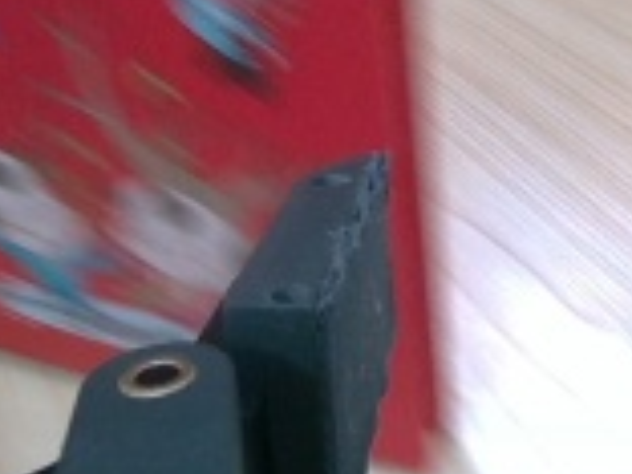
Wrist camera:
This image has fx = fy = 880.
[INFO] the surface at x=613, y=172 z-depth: 21.4 cm
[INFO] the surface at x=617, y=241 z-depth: 20.1 cm
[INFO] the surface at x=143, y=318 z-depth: 19.9 cm
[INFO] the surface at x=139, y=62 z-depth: 15.7 cm
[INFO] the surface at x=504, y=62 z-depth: 24.9 cm
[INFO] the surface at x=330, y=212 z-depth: 8.5 cm
